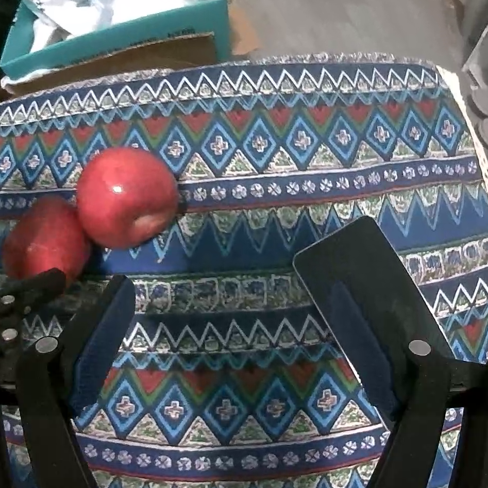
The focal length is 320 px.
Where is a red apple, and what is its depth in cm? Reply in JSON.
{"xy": [127, 189], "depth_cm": 18.6}
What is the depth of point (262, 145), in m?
0.262
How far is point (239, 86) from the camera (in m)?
0.263
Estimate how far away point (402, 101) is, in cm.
25.5
